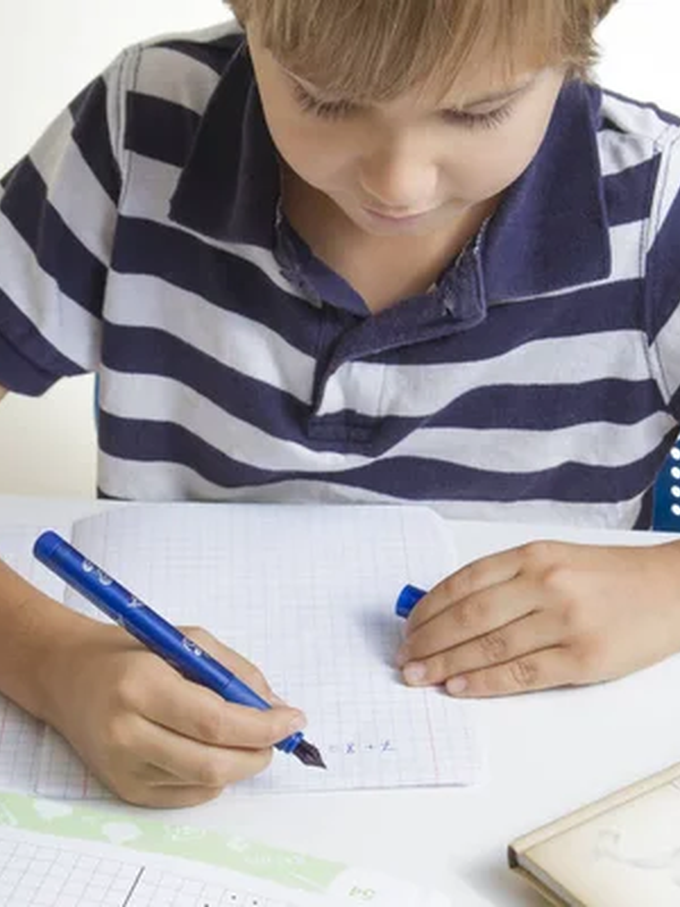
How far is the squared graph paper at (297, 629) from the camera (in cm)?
75.1
